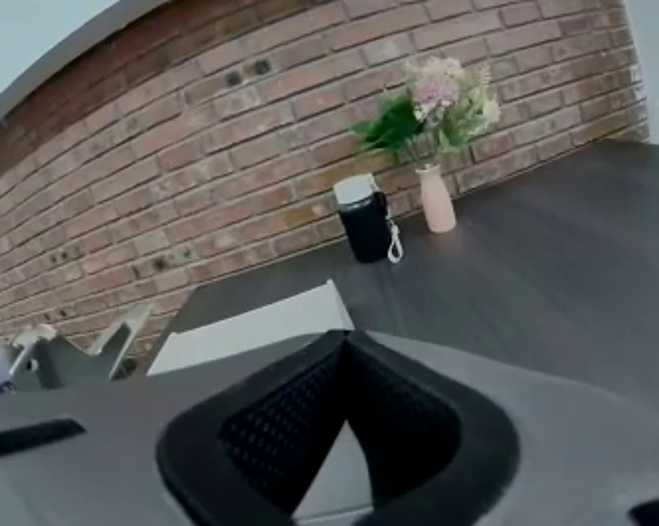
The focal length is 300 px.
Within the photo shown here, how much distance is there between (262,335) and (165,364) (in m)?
0.129

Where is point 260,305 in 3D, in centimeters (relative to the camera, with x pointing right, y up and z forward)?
(-13.1, -8.3, 57.8)

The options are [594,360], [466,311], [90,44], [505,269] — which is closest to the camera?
[594,360]

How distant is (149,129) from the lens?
2.010ft

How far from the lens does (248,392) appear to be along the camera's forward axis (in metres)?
0.077

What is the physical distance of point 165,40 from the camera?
518 mm

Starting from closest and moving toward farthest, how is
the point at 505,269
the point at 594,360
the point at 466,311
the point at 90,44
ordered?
the point at 594,360
the point at 466,311
the point at 505,269
the point at 90,44

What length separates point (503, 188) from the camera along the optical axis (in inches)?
23.43

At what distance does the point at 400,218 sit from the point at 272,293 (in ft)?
1.106

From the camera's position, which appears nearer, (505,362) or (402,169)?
(505,362)

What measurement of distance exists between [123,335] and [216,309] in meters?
0.422

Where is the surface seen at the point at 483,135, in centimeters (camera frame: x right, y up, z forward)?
(36.8, 28.8, 60.5)

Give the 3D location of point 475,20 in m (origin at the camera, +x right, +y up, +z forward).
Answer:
(0.338, 0.535, 0.484)

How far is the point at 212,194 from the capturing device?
0.680 m

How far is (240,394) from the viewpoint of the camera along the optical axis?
76mm

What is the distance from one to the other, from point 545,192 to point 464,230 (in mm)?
198

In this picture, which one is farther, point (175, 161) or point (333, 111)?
point (175, 161)

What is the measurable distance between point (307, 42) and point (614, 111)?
0.864 meters

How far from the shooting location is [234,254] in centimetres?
74.6

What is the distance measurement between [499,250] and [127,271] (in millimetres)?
910

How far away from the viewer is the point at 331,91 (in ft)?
1.878

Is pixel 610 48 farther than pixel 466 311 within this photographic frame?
Yes

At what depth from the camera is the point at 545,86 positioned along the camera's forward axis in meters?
0.541
